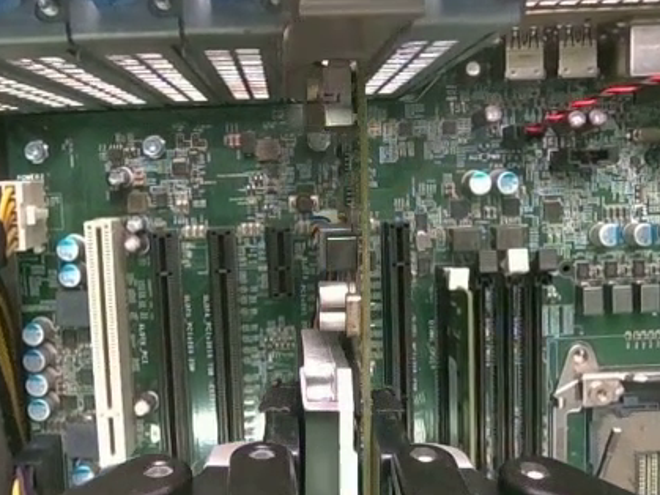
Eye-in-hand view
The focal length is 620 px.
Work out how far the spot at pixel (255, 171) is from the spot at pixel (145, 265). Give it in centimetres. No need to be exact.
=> 5
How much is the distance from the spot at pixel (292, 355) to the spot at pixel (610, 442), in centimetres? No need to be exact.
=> 12
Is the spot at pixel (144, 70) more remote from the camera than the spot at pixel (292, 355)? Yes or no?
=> No.
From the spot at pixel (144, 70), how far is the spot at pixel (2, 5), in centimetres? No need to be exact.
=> 4
